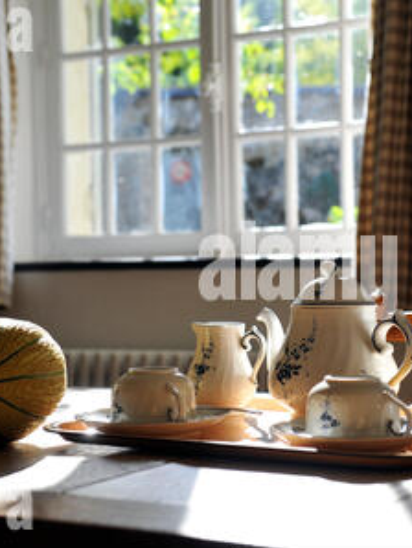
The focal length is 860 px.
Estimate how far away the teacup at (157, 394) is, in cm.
99.8
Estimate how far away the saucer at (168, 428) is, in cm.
97.6
